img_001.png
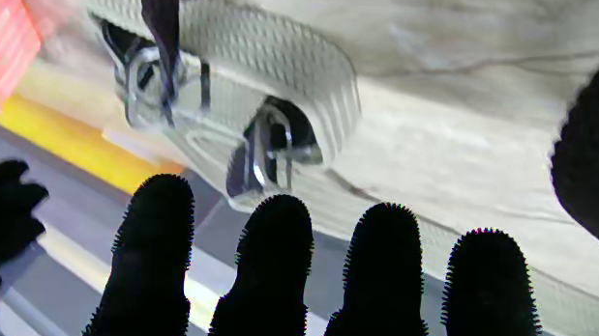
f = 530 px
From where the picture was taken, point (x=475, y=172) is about 28.2 centimeters away.
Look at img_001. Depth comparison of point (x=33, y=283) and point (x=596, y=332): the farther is point (x=33, y=283).
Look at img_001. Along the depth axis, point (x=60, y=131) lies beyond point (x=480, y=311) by 62.4 centimeters.
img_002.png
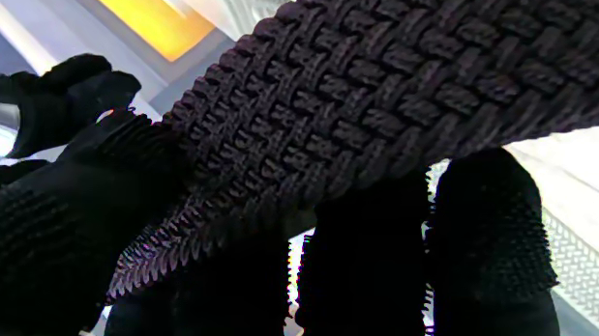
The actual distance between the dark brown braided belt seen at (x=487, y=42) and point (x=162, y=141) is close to 5.4 centimeters.
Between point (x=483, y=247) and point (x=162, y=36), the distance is 53.4 centimeters.
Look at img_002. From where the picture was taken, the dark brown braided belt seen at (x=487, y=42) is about 7.4 centimeters away.
